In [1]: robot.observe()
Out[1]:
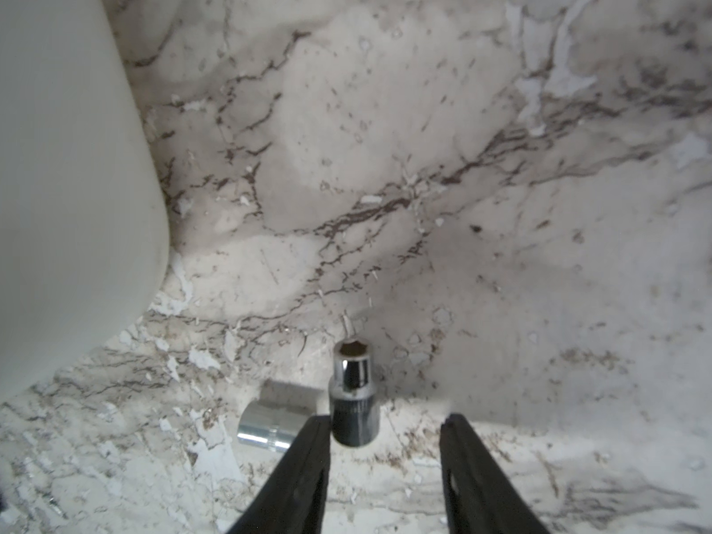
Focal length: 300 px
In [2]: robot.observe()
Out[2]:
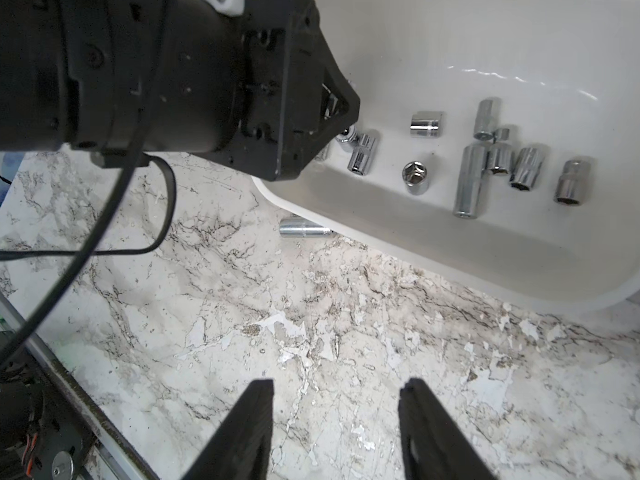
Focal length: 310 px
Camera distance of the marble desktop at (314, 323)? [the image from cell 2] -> 261mm
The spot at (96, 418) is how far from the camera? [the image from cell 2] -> 333mm
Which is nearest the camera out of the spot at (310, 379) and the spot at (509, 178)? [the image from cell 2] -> the spot at (509, 178)
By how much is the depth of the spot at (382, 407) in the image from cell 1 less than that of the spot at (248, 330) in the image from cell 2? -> 175mm
